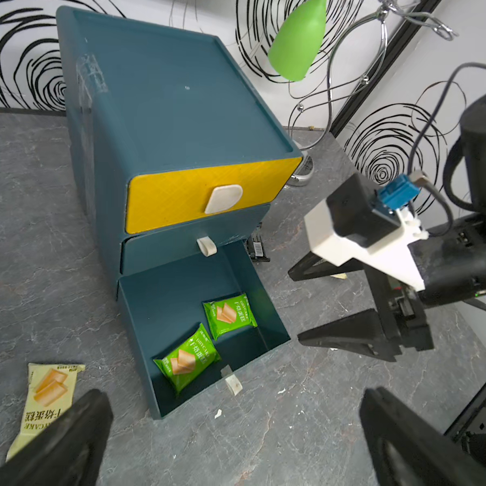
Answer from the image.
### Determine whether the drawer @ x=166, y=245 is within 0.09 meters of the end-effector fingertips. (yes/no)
no

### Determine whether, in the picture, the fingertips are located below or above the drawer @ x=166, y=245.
below

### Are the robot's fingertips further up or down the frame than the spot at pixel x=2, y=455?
up

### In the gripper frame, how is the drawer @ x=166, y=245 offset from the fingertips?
left 0.073 meters; down 0.043 meters; forward 0.197 meters

